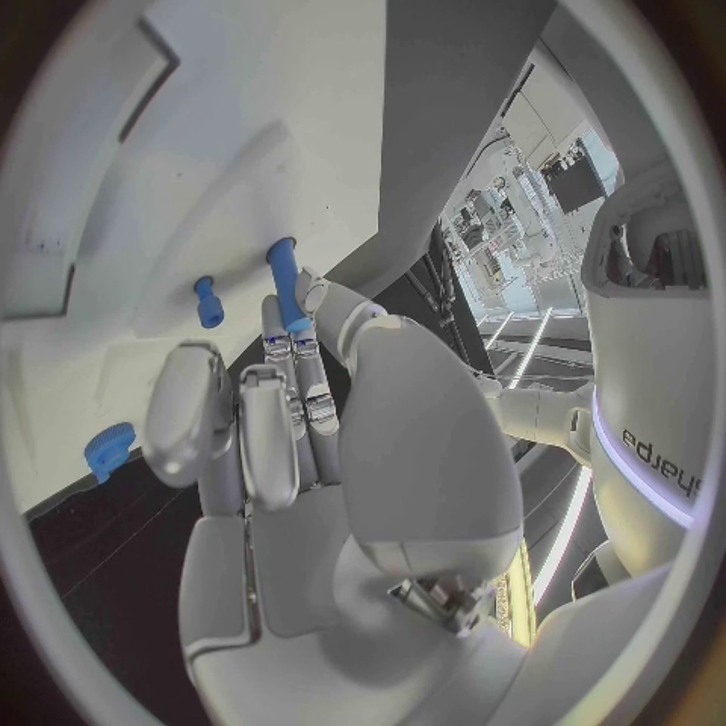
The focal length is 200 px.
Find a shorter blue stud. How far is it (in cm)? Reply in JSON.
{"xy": [210, 309], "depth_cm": 8.7}
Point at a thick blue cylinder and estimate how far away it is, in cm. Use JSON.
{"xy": [280, 256], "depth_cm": 11.0}
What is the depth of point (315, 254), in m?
0.163
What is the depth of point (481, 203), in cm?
272.3
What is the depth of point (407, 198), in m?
0.183
